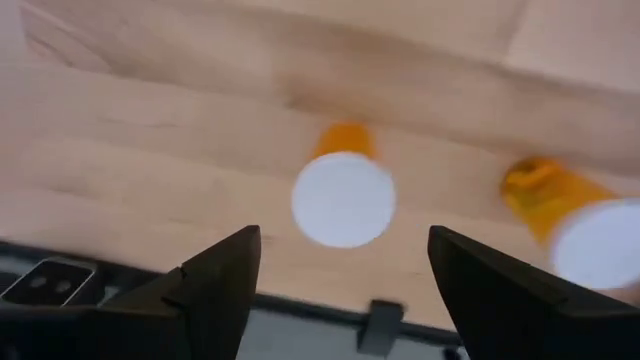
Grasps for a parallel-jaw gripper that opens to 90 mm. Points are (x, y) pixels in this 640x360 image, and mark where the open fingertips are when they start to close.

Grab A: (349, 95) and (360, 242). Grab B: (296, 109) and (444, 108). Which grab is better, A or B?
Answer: A

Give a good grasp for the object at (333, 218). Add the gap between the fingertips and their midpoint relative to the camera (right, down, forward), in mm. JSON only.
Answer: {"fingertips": [[280, 173], [409, 181]], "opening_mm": 66, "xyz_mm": [14, -2, 167]}

